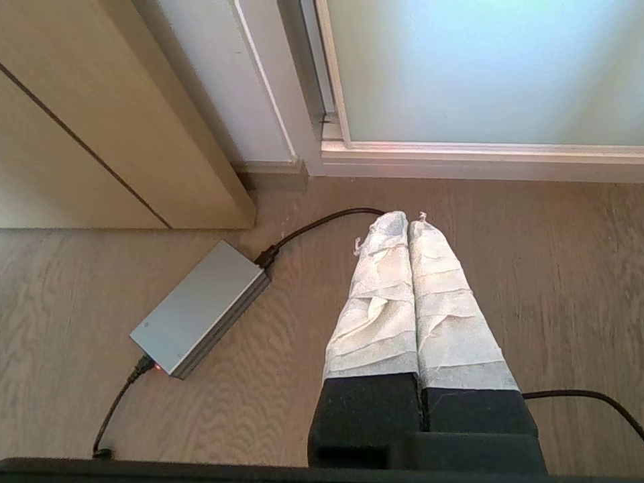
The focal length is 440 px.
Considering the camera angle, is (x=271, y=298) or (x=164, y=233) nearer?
(x=271, y=298)

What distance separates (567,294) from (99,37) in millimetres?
741

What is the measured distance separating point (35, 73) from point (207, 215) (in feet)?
1.09

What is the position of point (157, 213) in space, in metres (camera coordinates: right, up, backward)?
(-0.286, 0.048, -0.795)

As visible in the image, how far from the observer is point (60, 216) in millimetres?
840

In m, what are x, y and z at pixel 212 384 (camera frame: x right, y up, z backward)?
(-0.180, -0.237, -0.738)

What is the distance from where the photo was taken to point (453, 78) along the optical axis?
0.63m

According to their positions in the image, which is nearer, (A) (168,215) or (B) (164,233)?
(A) (168,215)

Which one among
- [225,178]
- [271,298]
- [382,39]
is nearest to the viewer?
[382,39]

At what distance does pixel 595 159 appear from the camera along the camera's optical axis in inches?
28.84

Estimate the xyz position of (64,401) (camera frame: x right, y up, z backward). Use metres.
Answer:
(-0.436, -0.273, -0.775)

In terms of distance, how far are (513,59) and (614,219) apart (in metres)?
0.38

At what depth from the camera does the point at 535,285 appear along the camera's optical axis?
28.18 inches

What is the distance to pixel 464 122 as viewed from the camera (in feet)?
2.34

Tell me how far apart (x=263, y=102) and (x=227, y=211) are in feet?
0.65

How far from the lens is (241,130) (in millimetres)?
744

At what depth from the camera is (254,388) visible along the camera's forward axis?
28.49 inches

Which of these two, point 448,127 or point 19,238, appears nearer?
point 448,127

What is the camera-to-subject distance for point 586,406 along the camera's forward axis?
0.62 metres

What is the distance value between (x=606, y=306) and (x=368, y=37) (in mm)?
571

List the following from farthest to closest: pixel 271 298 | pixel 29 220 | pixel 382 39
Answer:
pixel 29 220
pixel 271 298
pixel 382 39

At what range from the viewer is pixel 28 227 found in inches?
35.51

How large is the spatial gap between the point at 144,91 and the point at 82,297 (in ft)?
1.66
